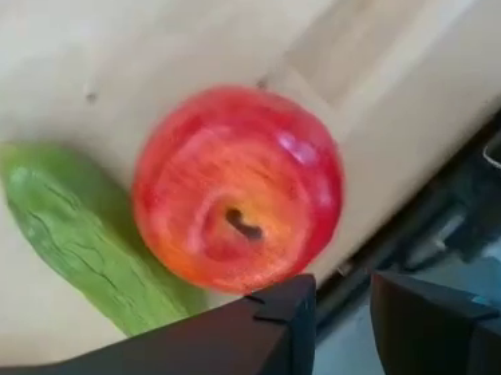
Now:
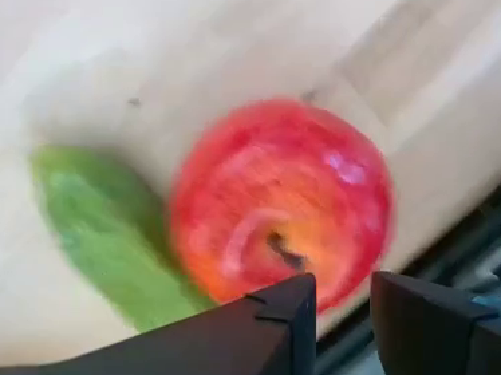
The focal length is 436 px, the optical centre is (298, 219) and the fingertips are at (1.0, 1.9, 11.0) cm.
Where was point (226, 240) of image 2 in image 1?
[186, 219]
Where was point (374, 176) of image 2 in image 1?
[324, 154]
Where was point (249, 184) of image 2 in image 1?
[205, 165]
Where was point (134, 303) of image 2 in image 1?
[102, 290]
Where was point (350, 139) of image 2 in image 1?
[299, 121]
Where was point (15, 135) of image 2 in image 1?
out of view
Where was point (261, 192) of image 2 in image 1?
[217, 172]
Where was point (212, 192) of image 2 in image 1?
[170, 175]
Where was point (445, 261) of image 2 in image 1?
[400, 235]
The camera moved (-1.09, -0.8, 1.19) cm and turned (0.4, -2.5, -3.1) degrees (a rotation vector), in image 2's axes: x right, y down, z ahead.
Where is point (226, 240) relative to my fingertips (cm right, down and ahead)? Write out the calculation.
In image 1: (186, 219)
Lens distortion: small
With the camera's turn undone = (186, 219) rotated by (-0.4, 2.5, 3.1) degrees = (206, 217)
Shift in y = 217 - 240 = -23 px
Pixels from centre = 217 - 219 = -2 px
Depth = (focal length * move down - pixels from centre * move ahead) / shift = (436 * (-0.8) - (-2) * 1.19) / (-23) = (-348.8 - (-2.38)) / (-23) = -346.42 / (-23) = 15.1 cm
Right of the camera = (x - centre x) * depth / focal length = (226 - 298) * 15.1 / 436 = -2.5 cm
Down from the camera = (y - centre y) * depth / focal length = (240 - 219) * 15.1 / 436 = 0.7 cm
From the fingertips = (right, down, depth) - fingertips = (-2.5, 0.7, 15.1) - (1.0, 1.9, 11.0) = (-3.5, -1.2, 4.1) cm
Between the fingers? no
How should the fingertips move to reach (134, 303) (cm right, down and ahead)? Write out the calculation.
In image 1: (102, 290)
Lens distortion: small
With the camera's turn undone = (102, 290) rotated by (-0.4, 2.5, 3.1) degrees = (121, 282)
Shift in y = 282 - 303 = -21 px
Pixels from centre = 282 - 219 = 63 px
Depth = (focal length * move down - pixels from centre * move ahead) / shift = (436 * (-0.8) - 63 * 1.19) / (-21) = (-348.8 - 74.97) / (-21) = -423.77 / (-21) = 20.2 cm
Right of the camera = (x - centre x) * depth / focal length = (134 - 298) * 20.2 / 436 = -7.6 cm
Down from the camera = (y - centre y) * depth / focal length = (303 - 219) * 20.2 / 436 = 3.9 cm
From the fingertips = (right, down, depth) - fingertips = (-7.6, 3.9, 20.2) - (1.0, 1.9, 11.0) = (-8.6, 2.0, 9.2) cm
Between the fingers? no
